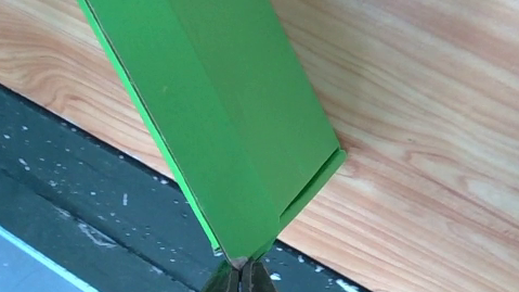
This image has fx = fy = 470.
Find the left/right offset of the green card relative to the tips of the gripper. (Unit: centimetres) -> 1.3 centimetres to the left
How far forward along the gripper's axis does the green card sit relative to the gripper's fingertips in centimetres? -> 6.5 centimetres
